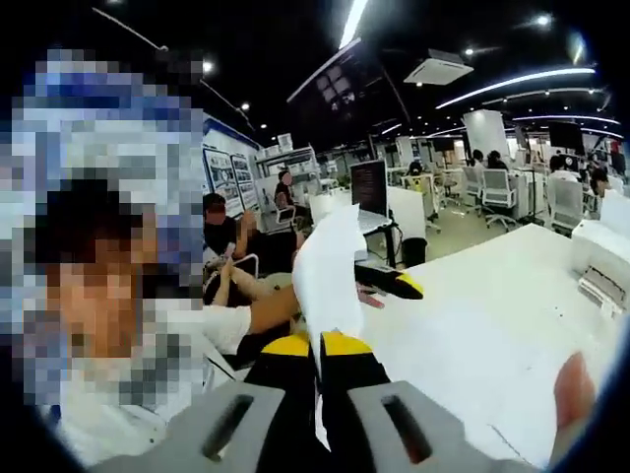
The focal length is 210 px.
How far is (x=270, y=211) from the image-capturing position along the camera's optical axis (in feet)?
14.84

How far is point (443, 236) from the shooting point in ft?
8.23

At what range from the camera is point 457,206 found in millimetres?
3608

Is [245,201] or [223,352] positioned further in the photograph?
[245,201]

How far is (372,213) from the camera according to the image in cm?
86.5

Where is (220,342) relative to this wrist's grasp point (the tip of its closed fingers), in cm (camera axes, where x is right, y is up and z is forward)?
(-23.5, -18.8, 28.1)

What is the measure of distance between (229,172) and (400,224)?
8.679ft

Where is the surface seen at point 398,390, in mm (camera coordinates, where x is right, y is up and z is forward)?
(28, -52, 53)

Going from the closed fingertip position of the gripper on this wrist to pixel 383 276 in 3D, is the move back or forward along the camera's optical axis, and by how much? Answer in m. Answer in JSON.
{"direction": "forward", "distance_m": 0.141}

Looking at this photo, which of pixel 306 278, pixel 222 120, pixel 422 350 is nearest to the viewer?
pixel 306 278

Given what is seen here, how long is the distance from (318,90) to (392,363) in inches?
38.92

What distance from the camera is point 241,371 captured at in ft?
1.31

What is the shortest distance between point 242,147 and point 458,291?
14.318 ft

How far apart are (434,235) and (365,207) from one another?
7.538 ft

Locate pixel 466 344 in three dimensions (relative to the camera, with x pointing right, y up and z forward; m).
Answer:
(0.320, -0.224, 0.311)

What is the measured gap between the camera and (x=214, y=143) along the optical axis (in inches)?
101.75

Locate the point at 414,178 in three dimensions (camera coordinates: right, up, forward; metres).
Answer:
(1.248, 0.758, 2.317)

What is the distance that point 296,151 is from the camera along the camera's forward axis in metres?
4.39

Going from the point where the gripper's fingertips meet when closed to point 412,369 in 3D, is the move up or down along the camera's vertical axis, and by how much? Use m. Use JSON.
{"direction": "down", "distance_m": 0.199}

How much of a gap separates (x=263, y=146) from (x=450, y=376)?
5.39 meters

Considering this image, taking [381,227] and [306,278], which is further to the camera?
[381,227]

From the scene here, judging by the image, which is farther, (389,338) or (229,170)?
(229,170)

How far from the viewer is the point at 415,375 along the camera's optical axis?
29.7 cm

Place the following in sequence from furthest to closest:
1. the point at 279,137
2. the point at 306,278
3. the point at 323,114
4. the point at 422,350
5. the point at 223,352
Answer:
1. the point at 279,137
2. the point at 323,114
3. the point at 223,352
4. the point at 422,350
5. the point at 306,278

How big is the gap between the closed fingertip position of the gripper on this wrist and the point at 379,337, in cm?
37.4

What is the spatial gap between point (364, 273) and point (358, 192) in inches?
29.12

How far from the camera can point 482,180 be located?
233.9 centimetres
